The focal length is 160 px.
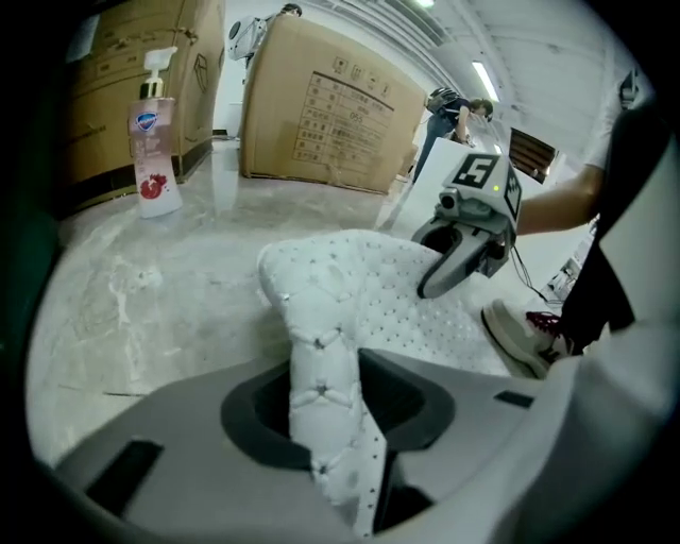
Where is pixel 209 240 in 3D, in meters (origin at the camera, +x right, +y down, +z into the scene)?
(-0.169, -0.042, 0.177)

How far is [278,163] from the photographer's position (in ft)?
1.237

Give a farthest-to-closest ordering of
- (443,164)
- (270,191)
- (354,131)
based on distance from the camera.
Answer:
(443,164) > (354,131) > (270,191)

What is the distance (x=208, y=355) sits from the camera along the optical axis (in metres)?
0.094

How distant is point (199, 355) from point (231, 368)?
2.7 cm

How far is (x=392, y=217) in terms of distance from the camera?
0.447 metres

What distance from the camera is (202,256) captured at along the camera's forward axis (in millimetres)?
156

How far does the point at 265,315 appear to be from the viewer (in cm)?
13.5

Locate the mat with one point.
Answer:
[324,372]

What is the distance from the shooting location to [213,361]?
93 mm

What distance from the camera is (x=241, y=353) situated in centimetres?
10.5

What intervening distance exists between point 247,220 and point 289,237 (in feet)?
0.261

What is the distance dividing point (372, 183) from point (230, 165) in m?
0.526

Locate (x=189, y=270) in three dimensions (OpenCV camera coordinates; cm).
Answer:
(-16.2, -0.3, 13.9)

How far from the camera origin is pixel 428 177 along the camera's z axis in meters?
1.286

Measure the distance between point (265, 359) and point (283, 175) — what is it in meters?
0.472

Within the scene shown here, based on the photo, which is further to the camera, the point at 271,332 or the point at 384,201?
the point at 384,201

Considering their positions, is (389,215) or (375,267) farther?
(389,215)
